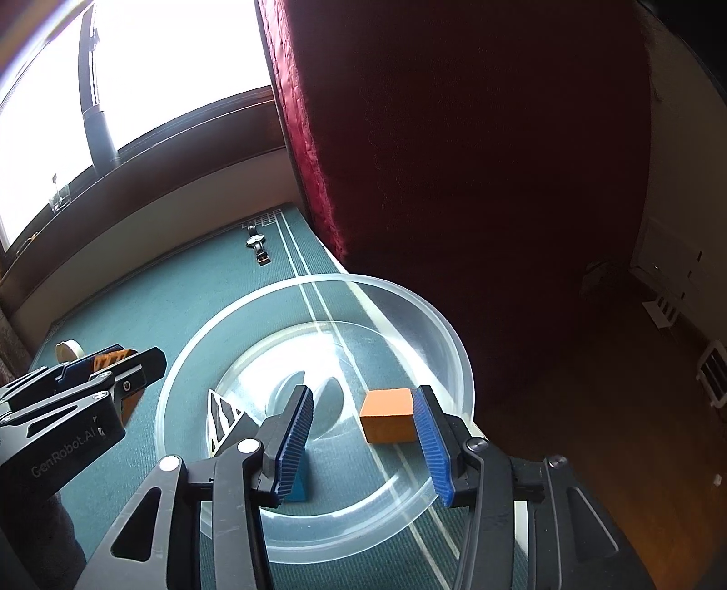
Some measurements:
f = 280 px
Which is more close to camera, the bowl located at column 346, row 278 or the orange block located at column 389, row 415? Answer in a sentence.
In the depth comparison of the bowl located at column 346, row 278 and the orange block located at column 389, row 415, the closer one is the orange block.
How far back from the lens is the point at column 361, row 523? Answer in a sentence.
The distance between the lens and the point at column 361, row 523 is 130 millimeters.
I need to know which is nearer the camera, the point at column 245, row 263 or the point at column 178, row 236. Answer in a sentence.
Of the point at column 245, row 263 and the point at column 178, row 236, the camera is closer to the point at column 245, row 263.
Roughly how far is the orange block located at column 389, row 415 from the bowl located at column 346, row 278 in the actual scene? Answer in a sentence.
The direct distance between the orange block located at column 389, row 415 and the bowl located at column 346, row 278 works out to 140 millimeters.
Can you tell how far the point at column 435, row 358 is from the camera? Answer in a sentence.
The estimated depth of the point at column 435, row 358 from the camera is 196 millimeters.
